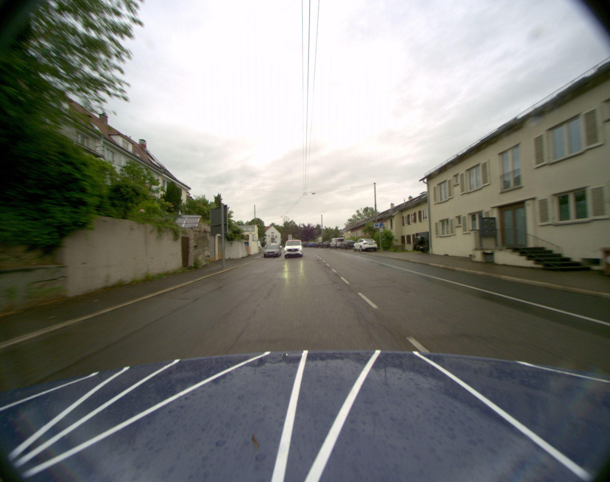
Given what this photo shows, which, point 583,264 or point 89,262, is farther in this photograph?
point 583,264

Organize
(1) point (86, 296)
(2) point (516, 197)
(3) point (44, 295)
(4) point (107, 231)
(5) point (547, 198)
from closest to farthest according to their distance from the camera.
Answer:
(3) point (44, 295)
(1) point (86, 296)
(4) point (107, 231)
(5) point (547, 198)
(2) point (516, 197)

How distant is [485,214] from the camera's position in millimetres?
12377

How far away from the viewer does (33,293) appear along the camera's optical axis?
18.7 feet

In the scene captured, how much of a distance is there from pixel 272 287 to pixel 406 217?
2924 centimetres

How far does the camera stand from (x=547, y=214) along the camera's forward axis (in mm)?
9229

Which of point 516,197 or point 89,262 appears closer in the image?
point 89,262

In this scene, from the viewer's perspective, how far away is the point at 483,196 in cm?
1261

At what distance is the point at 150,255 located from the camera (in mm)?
10056

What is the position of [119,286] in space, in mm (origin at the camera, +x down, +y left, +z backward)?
(1633, 7142, -8211)

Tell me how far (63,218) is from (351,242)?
1222 inches

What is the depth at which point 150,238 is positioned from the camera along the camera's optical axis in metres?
10.0

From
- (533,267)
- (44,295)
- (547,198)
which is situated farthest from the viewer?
(547,198)

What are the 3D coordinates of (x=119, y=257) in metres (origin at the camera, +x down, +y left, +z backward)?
(0.55, 7.29, -8.35)

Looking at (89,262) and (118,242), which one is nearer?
(89,262)

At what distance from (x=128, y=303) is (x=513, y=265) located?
1487 centimetres

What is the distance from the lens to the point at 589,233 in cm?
793

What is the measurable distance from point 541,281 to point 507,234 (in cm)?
531

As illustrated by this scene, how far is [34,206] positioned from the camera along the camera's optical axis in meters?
5.83

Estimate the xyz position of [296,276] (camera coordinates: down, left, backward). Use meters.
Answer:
(1.65, 0.49, -10.60)

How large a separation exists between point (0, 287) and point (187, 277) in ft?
20.3

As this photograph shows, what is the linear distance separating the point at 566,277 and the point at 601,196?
3.12 m

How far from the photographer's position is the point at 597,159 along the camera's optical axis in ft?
25.2
